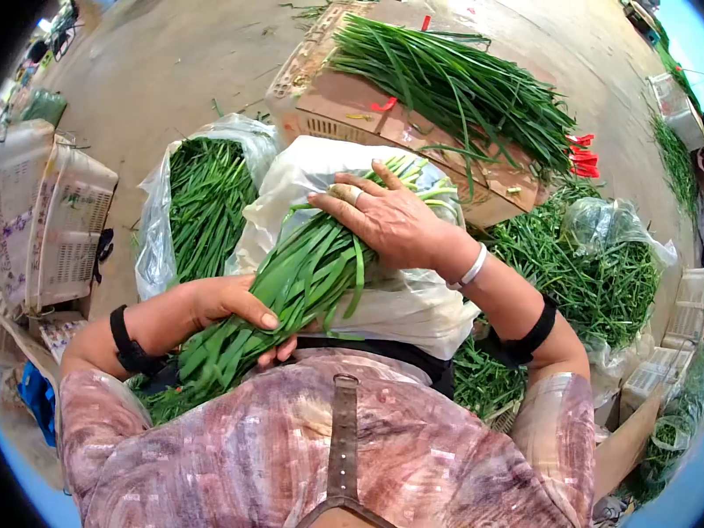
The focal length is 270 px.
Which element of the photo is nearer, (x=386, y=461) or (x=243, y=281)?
(x=386, y=461)

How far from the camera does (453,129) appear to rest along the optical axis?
1.279ft

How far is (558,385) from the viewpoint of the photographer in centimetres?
18.3

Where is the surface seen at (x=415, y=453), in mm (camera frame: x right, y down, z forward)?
(47, 149, 169)

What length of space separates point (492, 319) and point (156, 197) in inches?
30.87

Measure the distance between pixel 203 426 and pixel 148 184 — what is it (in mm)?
751

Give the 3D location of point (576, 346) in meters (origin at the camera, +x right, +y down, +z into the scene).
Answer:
(0.242, 0.090, 0.207)

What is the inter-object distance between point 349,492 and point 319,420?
6.6cm

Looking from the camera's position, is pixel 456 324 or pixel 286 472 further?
pixel 456 324

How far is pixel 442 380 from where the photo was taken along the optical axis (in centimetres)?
37.1

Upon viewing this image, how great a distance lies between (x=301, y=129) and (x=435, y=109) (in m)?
0.27

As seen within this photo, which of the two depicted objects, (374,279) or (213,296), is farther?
(374,279)

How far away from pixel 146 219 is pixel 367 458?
79.7cm

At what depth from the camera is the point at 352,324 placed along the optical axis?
0.33 m

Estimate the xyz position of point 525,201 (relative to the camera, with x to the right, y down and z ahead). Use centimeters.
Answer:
(30.2, -11.2, 39.4)

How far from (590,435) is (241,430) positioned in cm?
29.3

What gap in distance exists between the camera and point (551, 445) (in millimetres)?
136

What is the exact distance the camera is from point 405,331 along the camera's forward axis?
34.6cm

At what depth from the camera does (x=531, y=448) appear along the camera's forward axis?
150mm

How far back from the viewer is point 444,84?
350 millimetres

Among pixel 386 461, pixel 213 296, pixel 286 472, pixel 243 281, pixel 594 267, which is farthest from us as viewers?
pixel 594 267

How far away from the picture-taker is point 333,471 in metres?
0.14

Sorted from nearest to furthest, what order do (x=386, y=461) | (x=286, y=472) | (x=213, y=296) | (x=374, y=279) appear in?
(x=286, y=472) < (x=386, y=461) < (x=213, y=296) < (x=374, y=279)
